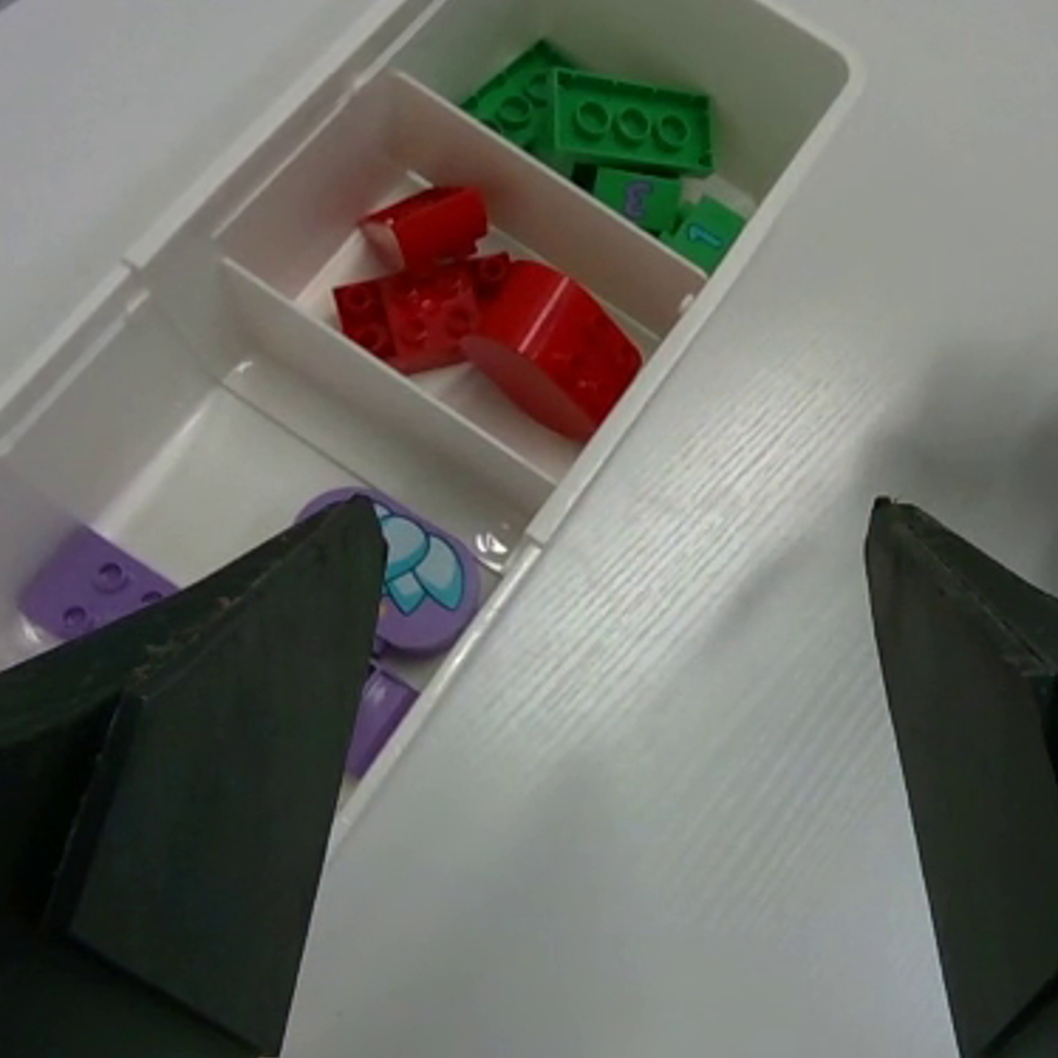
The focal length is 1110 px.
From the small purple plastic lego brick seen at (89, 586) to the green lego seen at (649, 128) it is 24.2cm.
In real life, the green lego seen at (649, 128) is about 6.1cm long.
